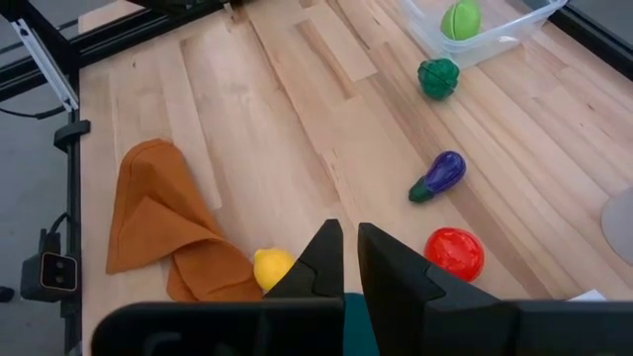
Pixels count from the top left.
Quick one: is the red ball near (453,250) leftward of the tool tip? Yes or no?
no

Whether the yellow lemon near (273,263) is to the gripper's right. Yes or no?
no

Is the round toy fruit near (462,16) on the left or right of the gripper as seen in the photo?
right

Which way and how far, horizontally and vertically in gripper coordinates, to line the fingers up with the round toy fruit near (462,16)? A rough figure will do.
right 19 centimeters, up 11 centimeters

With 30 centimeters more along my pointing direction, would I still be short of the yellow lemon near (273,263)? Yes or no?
no

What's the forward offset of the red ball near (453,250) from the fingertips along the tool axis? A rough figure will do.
16 centimeters

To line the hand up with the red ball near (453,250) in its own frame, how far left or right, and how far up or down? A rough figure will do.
right 12 centimeters, down 11 centimeters

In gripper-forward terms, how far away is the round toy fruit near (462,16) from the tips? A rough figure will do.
39 centimeters

